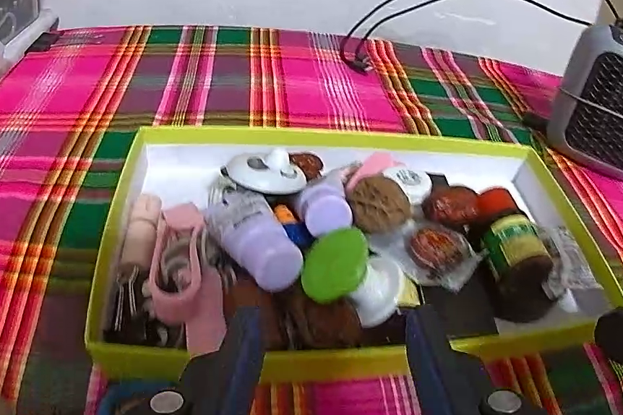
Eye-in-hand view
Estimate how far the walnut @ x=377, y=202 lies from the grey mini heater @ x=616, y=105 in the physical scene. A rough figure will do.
271 mm
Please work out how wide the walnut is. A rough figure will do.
27 mm
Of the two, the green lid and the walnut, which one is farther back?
the walnut
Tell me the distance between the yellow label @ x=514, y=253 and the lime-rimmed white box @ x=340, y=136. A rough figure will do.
133 mm
